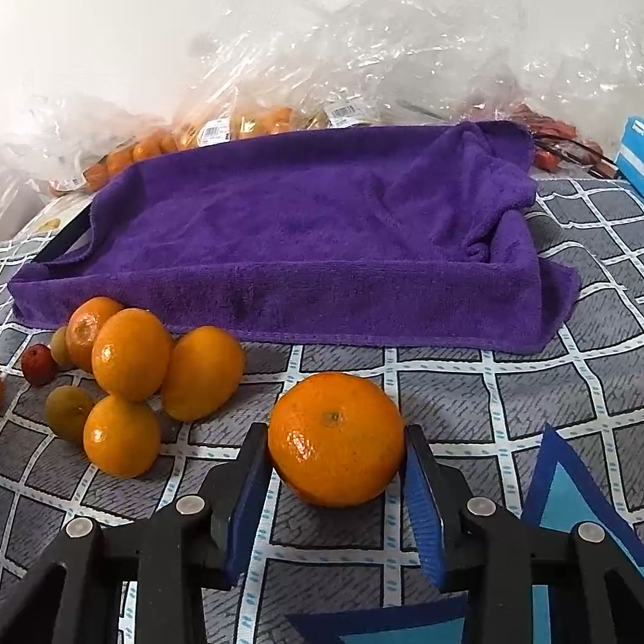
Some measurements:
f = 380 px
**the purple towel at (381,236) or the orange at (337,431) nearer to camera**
The orange.

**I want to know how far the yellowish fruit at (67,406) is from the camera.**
About 5.5 inches.

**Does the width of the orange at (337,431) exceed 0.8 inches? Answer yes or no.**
Yes.

